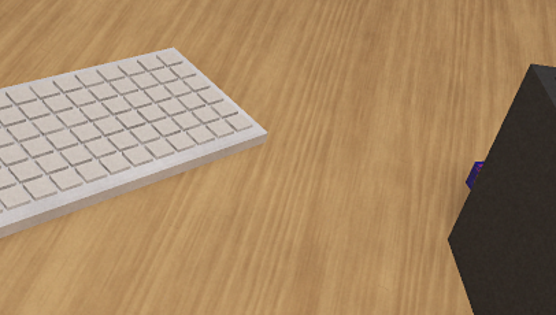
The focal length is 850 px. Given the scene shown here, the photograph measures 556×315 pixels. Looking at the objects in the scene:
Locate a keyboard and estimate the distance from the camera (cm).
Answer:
(2, 165), 60.9 cm

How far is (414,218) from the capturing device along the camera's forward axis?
2.227 feet

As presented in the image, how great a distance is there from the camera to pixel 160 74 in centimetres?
72.5

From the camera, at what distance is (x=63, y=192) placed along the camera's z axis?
60.1cm

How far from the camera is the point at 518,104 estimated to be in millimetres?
574

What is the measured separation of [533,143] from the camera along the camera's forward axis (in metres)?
0.548

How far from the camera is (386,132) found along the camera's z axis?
763mm

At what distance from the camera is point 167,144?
65.8 cm

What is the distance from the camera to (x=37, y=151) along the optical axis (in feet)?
2.042
